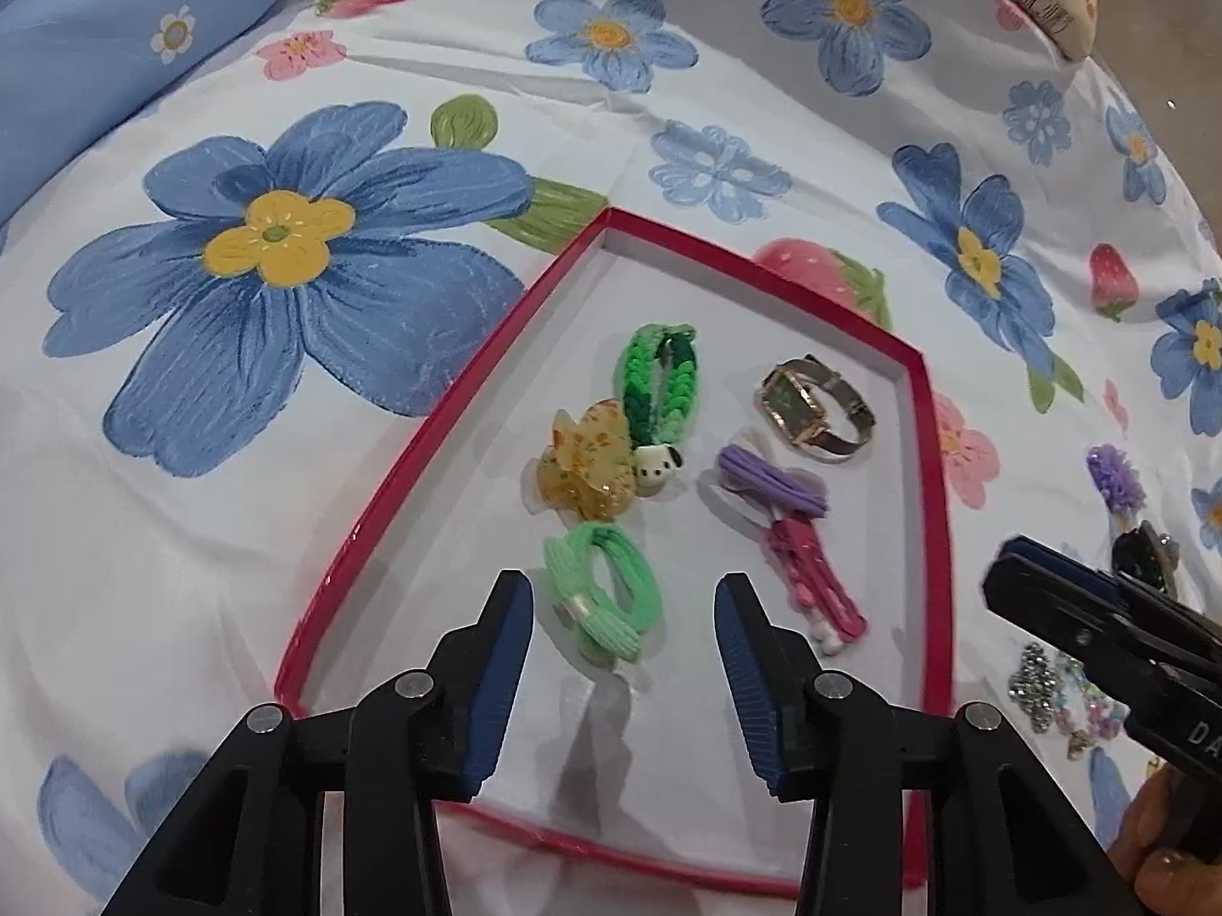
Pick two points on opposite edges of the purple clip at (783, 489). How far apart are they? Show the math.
Real size ≈ 4.9 cm
Edges: (717, 454), (825, 512)
Size in pixels = √((825 − 717)² + (512 − 454)²) = 123 px
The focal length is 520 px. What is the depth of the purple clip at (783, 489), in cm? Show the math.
Distance from the camera = focal length × real size / size in pixels = 520 × 4.9 / 123 = 20.7 cm
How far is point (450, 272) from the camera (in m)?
0.222
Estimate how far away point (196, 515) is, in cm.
13.1
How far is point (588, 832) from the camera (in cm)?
12.5
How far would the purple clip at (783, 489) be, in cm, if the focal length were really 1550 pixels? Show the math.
Distance from the camera = focal length × real size / size in pixels = 1550 × 4.9 / 123 = 61.7 cm
